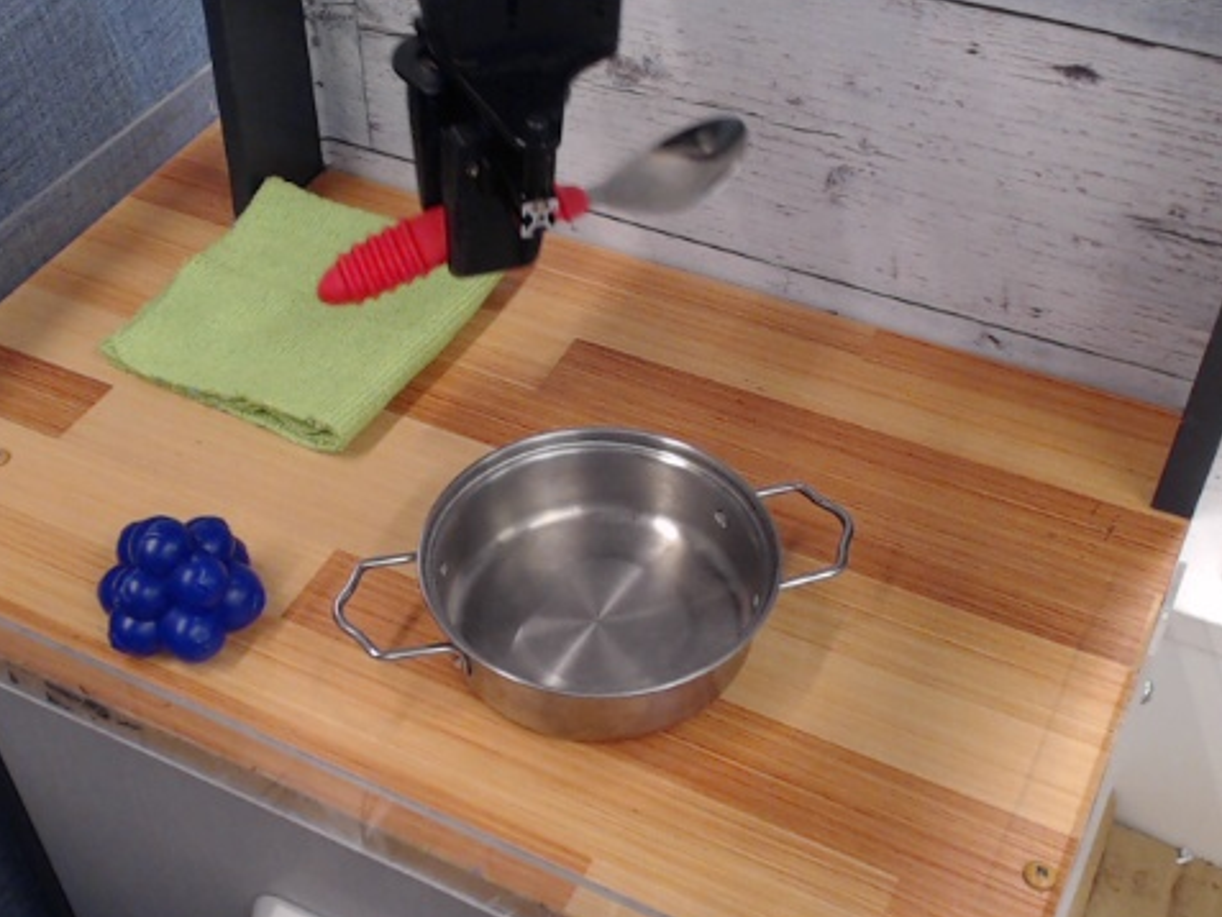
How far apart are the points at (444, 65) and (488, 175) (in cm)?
3.1
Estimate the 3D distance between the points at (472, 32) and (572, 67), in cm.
2.8
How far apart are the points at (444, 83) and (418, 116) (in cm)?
1.2
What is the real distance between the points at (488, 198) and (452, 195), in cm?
1.0
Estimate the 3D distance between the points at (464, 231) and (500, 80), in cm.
4.5
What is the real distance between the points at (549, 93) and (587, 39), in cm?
2.5
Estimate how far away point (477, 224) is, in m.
0.438
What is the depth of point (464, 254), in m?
0.437
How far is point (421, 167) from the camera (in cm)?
46.0
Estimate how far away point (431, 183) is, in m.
0.465
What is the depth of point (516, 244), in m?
0.447
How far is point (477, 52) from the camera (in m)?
0.405
